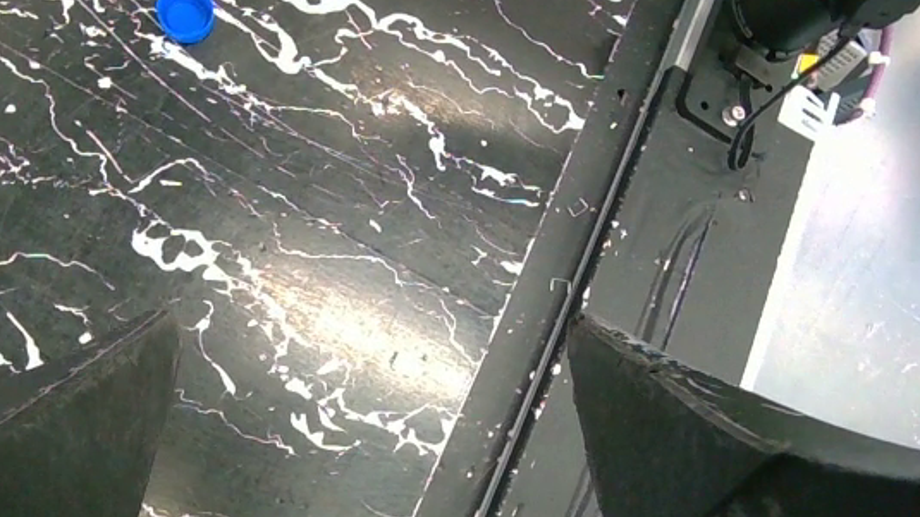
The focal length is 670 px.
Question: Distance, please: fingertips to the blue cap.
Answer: 29.1 cm.

